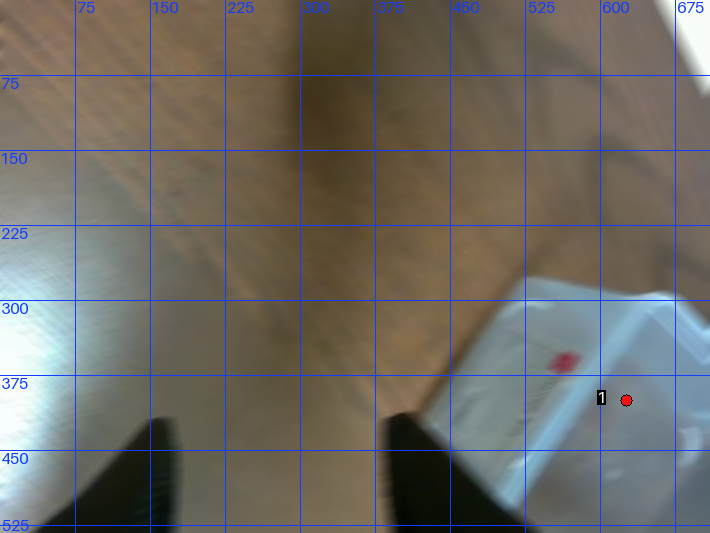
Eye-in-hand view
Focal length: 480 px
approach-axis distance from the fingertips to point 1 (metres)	0.24
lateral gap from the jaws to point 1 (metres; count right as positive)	0.27
